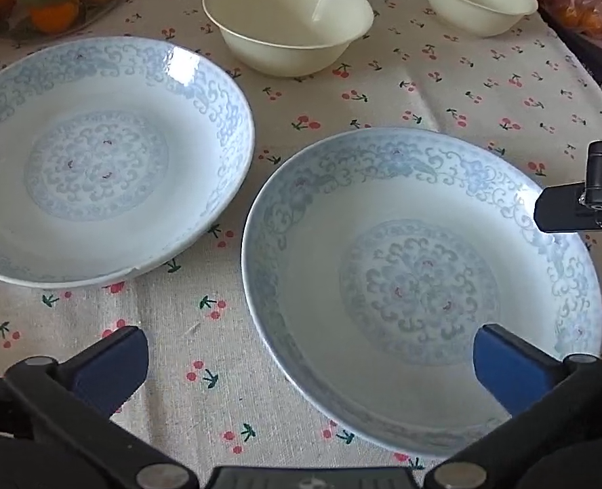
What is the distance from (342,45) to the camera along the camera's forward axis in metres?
0.297

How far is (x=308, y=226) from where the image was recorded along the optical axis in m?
0.250

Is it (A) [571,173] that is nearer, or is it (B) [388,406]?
(B) [388,406]

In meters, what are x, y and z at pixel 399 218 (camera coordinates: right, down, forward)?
(0.053, -0.014, 0.265)

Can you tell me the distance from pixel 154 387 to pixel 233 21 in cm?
25.6

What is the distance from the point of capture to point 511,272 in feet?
0.828

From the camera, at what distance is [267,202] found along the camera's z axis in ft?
0.760

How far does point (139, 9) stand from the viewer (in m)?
0.355

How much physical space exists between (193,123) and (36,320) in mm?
141

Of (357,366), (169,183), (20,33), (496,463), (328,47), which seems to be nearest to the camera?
(496,463)

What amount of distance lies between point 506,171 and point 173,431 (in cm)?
21.8

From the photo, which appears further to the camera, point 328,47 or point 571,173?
point 571,173

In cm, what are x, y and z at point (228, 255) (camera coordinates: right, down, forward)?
(-3.6, 0.6, 24.7)

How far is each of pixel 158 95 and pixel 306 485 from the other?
27.6 cm

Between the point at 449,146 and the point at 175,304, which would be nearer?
the point at 175,304

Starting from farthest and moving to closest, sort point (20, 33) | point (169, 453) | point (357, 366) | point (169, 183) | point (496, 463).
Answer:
1. point (20, 33)
2. point (169, 183)
3. point (357, 366)
4. point (169, 453)
5. point (496, 463)

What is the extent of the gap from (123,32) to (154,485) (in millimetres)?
352

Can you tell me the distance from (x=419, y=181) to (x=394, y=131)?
0.107 feet

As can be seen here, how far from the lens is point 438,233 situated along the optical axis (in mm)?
262

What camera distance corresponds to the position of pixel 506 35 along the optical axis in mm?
421

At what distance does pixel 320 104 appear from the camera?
1.054 ft

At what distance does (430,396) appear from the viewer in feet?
0.685

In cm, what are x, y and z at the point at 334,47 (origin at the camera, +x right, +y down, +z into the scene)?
(2.0, -12.1, 29.3)
